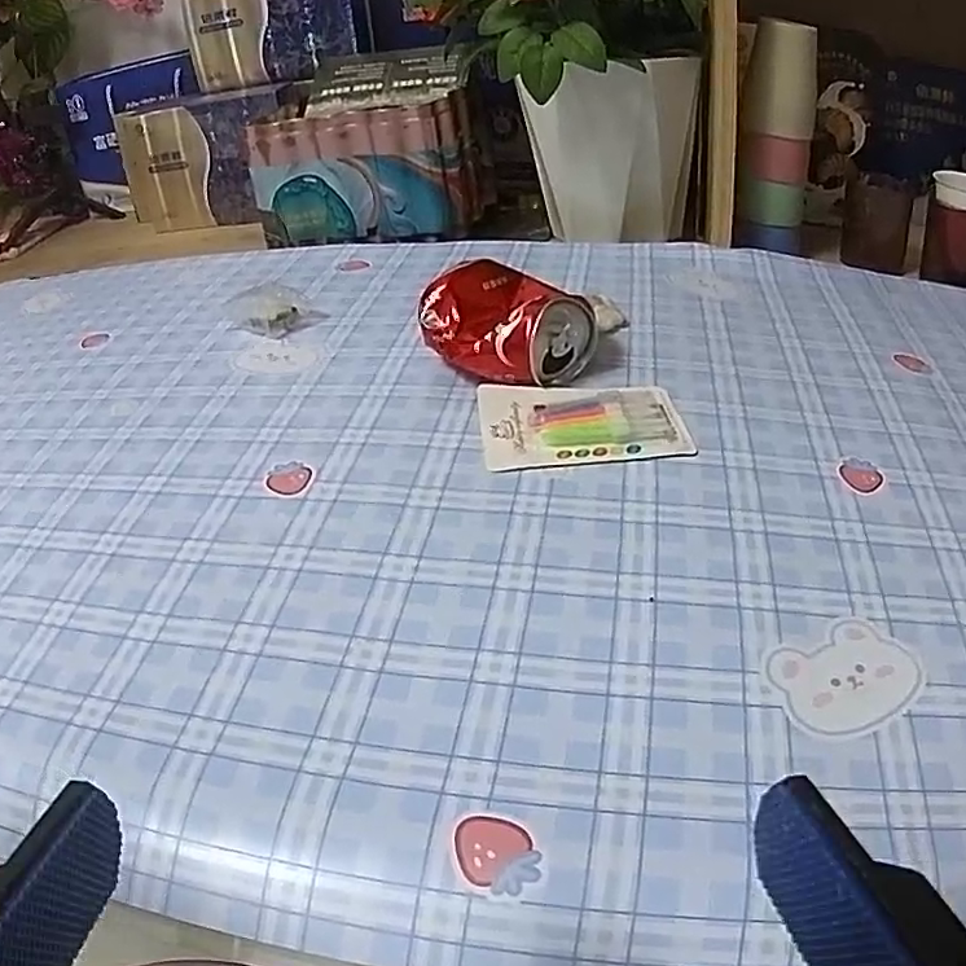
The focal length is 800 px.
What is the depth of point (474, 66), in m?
0.703
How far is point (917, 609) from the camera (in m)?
0.299
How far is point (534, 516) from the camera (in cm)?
36.6
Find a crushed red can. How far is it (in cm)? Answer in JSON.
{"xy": [492, 320], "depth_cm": 43.4}
